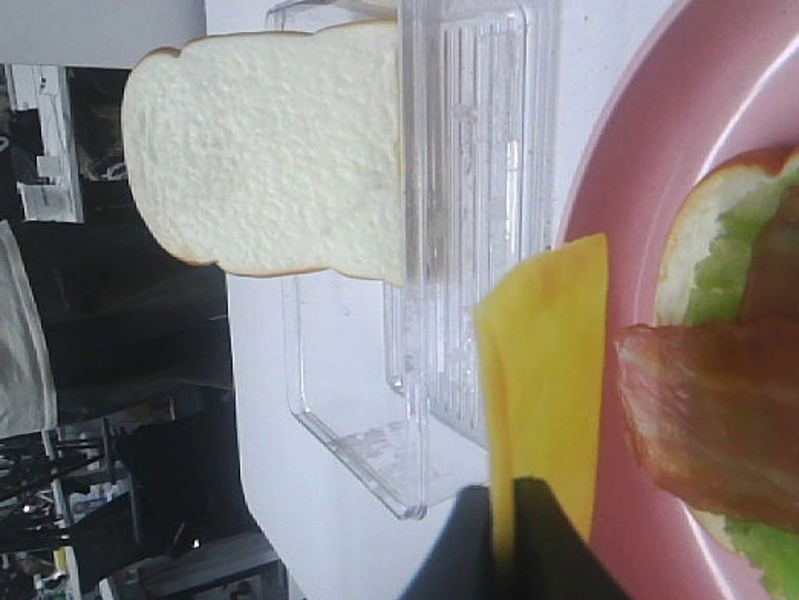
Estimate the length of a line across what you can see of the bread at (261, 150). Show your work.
Real size ≈ 9.8 cm
Opposite edges: (258, 35), (266, 275)
Apparent size = sqrt((266 - 258)^2 + (275 - 35)^2) = 240 px
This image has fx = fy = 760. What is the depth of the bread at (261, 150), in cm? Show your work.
Distance = focal length * real size / apparent size = 760 * 9.8 / 240 = 31.0 cm
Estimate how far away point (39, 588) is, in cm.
264.2
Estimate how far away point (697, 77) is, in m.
0.178
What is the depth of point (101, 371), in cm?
124.6
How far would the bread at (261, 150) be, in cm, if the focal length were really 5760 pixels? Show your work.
Distance = focal length * real size / apparent size = 5760 * 9.8 / 240 = 235.2 cm
